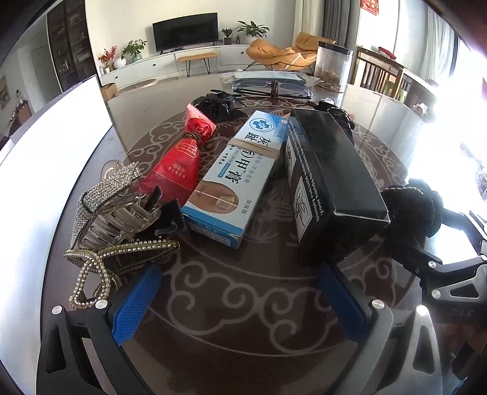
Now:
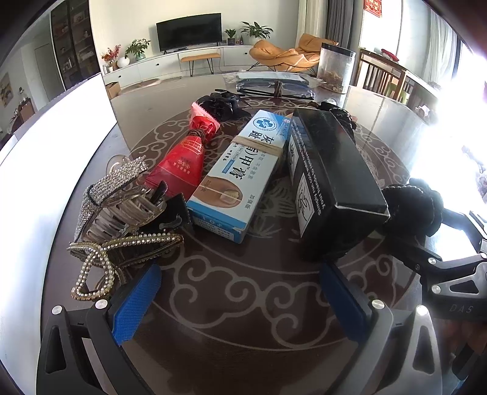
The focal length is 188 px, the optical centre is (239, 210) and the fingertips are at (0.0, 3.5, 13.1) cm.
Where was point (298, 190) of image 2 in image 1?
[296, 194]
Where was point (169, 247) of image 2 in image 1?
[165, 254]
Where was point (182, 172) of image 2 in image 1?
[178, 176]
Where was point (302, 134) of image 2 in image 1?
[299, 135]
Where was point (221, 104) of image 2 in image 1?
[217, 105]
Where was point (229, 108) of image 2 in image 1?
[225, 109]
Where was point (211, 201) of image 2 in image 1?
[207, 206]
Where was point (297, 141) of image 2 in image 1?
[294, 143]
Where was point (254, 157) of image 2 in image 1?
[250, 160]
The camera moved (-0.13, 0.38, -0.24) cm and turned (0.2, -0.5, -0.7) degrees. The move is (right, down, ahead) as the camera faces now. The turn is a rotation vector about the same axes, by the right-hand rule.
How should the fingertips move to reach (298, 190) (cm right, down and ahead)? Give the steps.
Same point in image 1: (296, 194)
Lens distortion: small
Corrected for the turn = (296, 194) rotated by (-0.2, 0.5, 0.7) degrees = (298, 195)
Disparity in y = 195 - 190 = 5 px, too small to triangulate
Depth by eye ~ 12.2 cm
Right of the camera ~ 4.0 cm
Down from the camera ~ -1.4 cm
From the fingertips = (right, down, depth) - fingertips = (4.0, -1.4, 12.2) - (0.0, 3.5, 13.1) = (4.0, -4.9, -0.9) cm
Between the fingers? no
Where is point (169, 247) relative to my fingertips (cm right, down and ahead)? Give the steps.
Same point in image 1: (165, 254)
Lens distortion: small
Corrected for the turn = (165, 254) rotated by (-0.2, 0.5, 0.7) degrees = (166, 254)
Disparity in y = 254 - 247 = 7 px, too small to triangulate
Depth by eye ~ 11.4 cm
Right of the camera ~ -4.5 cm
Down from the camera ~ 2.4 cm
From the fingertips = (right, down, depth) - fingertips = (-4.5, 2.4, 11.4) - (0.0, 3.5, 13.1) = (-4.5, -1.1, -1.7) cm
Between the fingers? maybe
